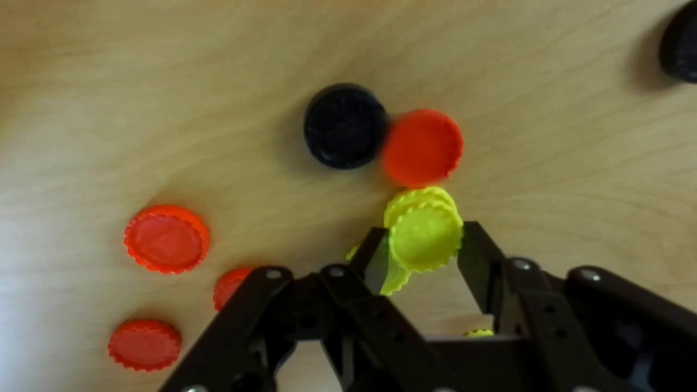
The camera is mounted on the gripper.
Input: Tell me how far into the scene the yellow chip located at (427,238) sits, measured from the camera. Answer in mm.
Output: The yellow chip located at (427,238) sits about 166 mm away.
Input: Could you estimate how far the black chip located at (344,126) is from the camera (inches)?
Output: Somewhere near 5.8 in.
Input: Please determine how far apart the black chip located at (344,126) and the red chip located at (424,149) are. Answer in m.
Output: About 0.035 m.
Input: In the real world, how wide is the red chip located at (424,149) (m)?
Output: roughly 0.032 m
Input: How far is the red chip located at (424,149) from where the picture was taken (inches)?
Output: 6.3 in.
